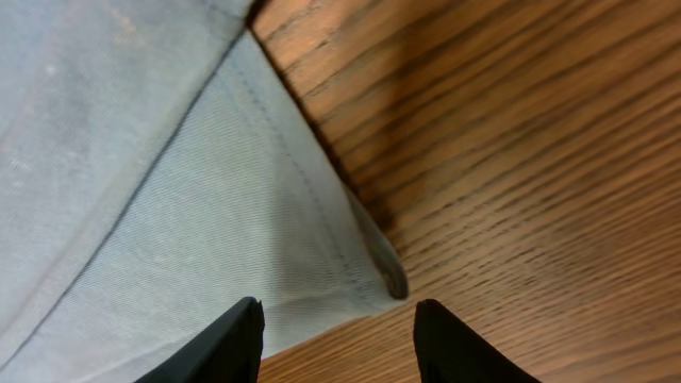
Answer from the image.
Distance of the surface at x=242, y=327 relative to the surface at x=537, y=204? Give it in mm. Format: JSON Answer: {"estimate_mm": 95}
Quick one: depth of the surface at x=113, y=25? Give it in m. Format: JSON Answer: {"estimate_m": 0.099}
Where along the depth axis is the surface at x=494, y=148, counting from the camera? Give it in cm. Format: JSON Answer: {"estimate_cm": 10.3}
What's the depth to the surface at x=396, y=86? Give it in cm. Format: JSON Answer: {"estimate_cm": 9.9}
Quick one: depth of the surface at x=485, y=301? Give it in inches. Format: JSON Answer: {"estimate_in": 5.0}
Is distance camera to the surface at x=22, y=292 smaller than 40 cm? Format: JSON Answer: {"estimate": true}
